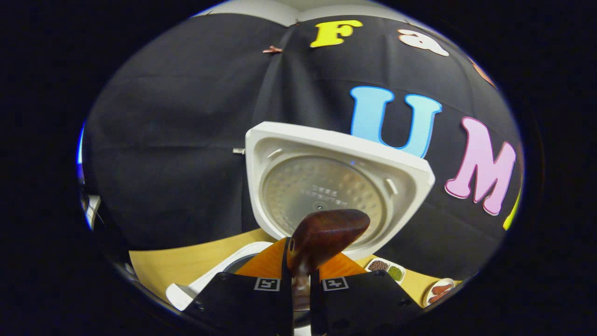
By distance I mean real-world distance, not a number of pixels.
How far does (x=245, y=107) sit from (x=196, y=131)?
348 millimetres

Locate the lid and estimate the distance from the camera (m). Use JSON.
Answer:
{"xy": [333, 184], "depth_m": 0.170}

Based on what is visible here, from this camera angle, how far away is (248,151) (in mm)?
187

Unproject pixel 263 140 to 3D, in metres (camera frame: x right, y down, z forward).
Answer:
(-0.044, -0.044, 0.174)

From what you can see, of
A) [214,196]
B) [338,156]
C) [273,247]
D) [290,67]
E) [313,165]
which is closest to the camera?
[273,247]

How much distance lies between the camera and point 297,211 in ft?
0.697

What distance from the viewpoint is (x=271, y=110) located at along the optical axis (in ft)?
2.238

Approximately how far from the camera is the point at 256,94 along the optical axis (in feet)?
2.306

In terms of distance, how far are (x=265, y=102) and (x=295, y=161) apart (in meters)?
0.663

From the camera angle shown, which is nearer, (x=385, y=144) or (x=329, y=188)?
(x=329, y=188)

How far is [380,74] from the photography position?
15.09 inches

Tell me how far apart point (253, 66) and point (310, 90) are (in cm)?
41.6

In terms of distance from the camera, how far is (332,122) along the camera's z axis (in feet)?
1.752

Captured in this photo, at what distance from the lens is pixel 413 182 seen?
0.118m

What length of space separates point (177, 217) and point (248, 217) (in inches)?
20.07

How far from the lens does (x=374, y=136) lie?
46.4cm

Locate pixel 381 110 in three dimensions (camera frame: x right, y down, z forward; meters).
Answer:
(0.287, -0.243, 0.429)

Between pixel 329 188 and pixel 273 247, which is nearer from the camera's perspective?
pixel 273 247
